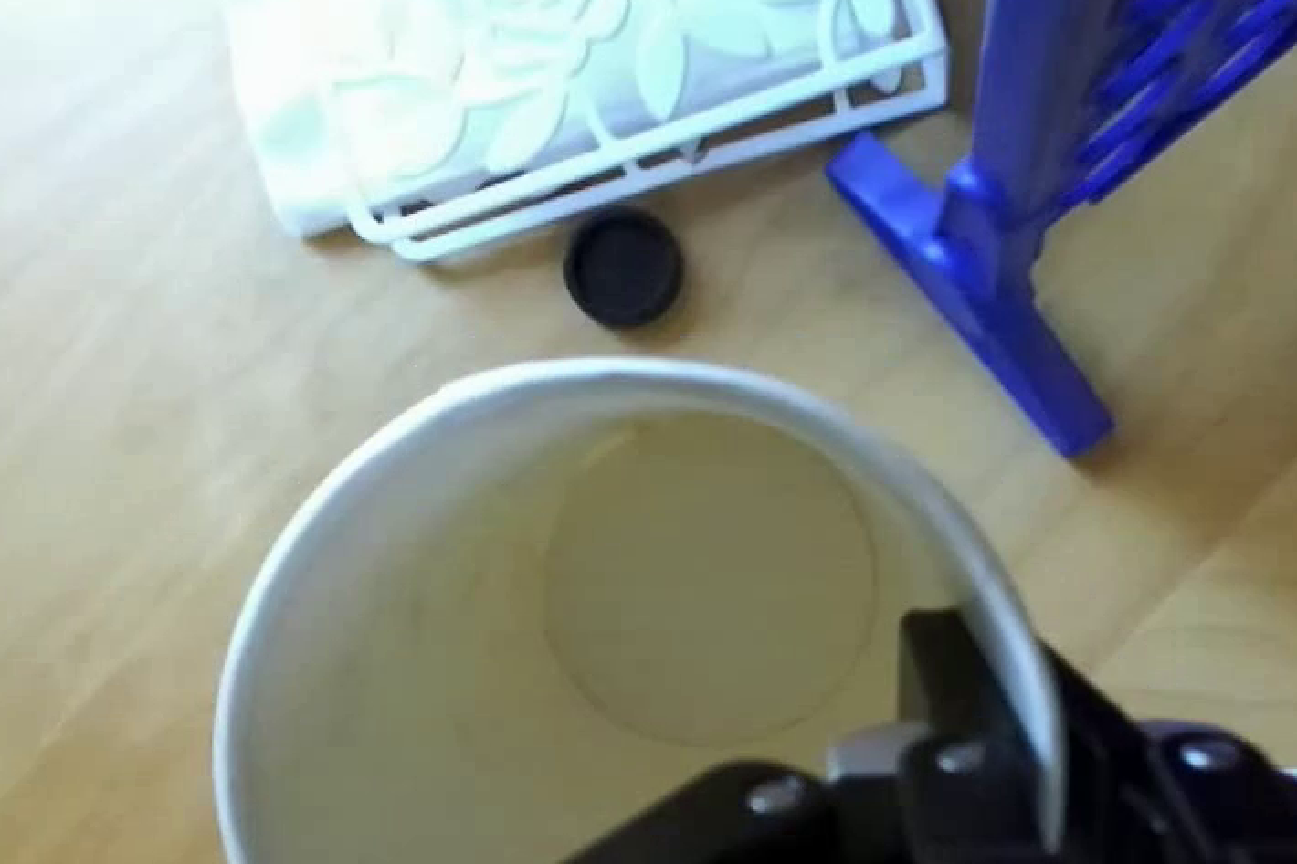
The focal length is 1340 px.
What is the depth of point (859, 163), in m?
0.343
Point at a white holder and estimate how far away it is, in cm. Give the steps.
Location: (539, 41)
Edge pixels: (234, 65), (947, 65)
Size in the image = 947 - 234 = 713 px
Physical size ≈ 17.9 cm
Depth = focal length * physical size / size in the image = 1340 * 17.9 / 713 = 33.6 cm
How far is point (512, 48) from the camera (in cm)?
32.4
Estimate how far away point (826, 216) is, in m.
0.357
